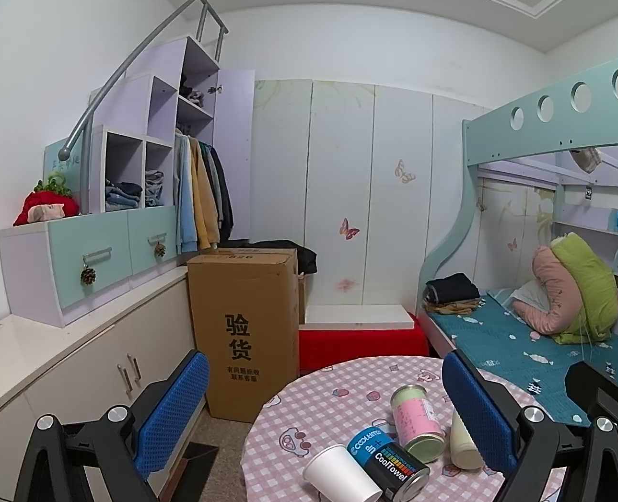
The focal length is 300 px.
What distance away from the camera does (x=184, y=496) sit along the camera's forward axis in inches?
30.73

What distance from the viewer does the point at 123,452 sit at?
0.161 feet

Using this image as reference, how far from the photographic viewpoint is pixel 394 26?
1.587m

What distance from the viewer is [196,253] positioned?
54.05 inches

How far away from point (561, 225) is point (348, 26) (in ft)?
6.947

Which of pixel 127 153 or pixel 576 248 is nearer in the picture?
pixel 127 153

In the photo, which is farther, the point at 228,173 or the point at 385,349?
the point at 228,173

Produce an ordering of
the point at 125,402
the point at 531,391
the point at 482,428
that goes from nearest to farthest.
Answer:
the point at 482,428 → the point at 125,402 → the point at 531,391

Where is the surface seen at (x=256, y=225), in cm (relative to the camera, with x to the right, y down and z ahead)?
(-33.0, -16.2, 183.9)

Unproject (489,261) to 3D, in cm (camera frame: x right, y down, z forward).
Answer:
(126.5, 5.5, 179.6)

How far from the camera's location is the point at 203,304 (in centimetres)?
118.1

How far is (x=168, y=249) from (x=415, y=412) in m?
1.165

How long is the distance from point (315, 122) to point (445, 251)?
1180mm

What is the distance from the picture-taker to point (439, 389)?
517 mm

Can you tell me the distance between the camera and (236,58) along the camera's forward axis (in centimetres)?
167.1

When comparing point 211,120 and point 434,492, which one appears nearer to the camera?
point 434,492

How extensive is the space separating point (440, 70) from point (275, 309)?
6.192 ft

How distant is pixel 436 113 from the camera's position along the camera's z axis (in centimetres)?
167.4

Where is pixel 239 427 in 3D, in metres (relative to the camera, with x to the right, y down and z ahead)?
(-0.358, 0.873, 1.250)

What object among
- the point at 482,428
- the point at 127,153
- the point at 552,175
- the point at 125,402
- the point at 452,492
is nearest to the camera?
the point at 482,428

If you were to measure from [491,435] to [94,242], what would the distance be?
3.214 ft

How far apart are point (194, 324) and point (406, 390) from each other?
1.025 m

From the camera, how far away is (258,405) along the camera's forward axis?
1.249 m
